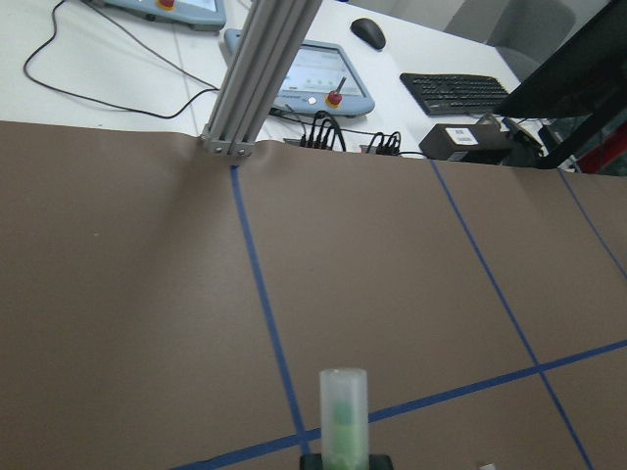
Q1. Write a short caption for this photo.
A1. Brown work surface marked with blue lines

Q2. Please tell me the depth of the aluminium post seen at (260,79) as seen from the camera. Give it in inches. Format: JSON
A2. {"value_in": 21.0}

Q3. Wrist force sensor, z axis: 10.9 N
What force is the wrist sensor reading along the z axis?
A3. The wrist sensor reads 10.9 N along the z axis.

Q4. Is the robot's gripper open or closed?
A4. Too little of the gripper is in view to say for sure whether it's open or closed.

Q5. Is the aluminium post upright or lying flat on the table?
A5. Upright

